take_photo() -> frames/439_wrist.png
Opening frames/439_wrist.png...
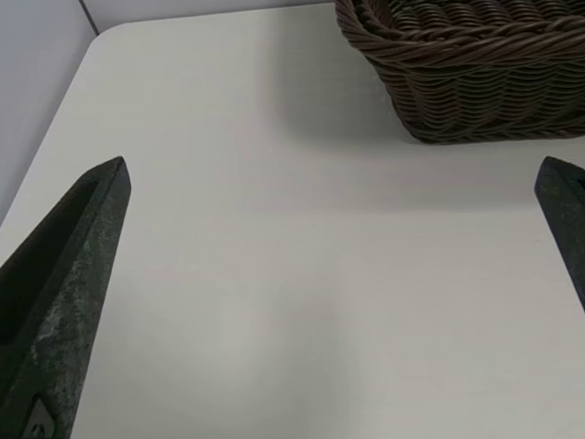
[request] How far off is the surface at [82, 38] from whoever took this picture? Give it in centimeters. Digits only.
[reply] 44.9
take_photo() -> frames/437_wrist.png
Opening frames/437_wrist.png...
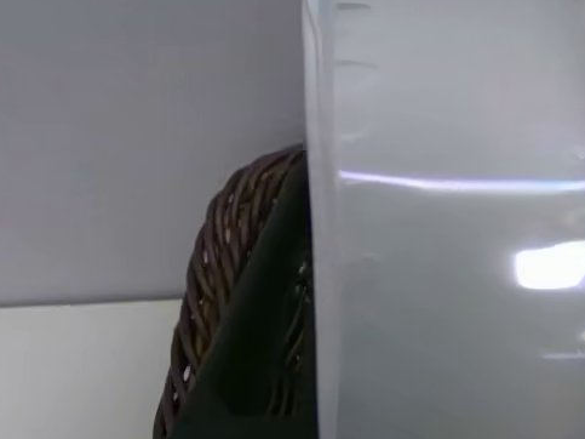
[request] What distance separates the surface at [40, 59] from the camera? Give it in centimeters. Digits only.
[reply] 24.0
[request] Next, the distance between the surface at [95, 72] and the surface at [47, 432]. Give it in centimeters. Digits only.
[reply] 17.2
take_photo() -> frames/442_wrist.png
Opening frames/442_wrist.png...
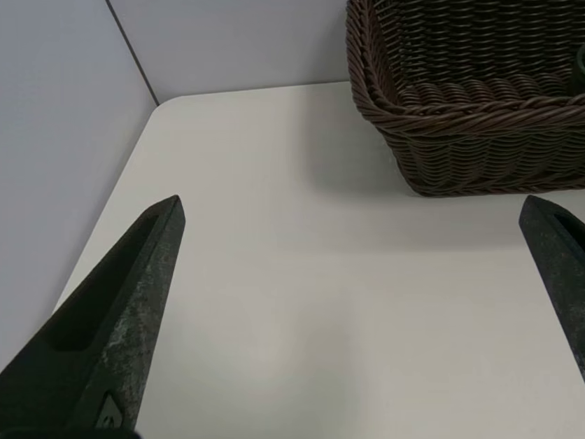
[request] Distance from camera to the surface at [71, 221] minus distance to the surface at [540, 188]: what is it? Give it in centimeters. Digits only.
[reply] 5.1
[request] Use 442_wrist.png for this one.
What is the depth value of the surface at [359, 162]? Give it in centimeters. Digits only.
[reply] 37.1
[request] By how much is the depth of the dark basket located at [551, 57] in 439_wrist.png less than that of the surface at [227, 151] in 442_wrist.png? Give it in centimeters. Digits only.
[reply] 18.1
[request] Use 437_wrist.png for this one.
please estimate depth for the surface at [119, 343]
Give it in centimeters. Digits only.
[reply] 35.5
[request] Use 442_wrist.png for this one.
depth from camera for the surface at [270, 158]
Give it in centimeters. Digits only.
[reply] 39.4
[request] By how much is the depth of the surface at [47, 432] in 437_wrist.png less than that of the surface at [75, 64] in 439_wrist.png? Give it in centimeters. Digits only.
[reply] 9.8
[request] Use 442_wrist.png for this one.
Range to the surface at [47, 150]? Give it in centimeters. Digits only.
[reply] 34.0
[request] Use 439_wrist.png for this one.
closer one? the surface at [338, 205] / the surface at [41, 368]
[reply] surface at [41, 368]
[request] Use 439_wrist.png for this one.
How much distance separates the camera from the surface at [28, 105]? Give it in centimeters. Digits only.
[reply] 38.1
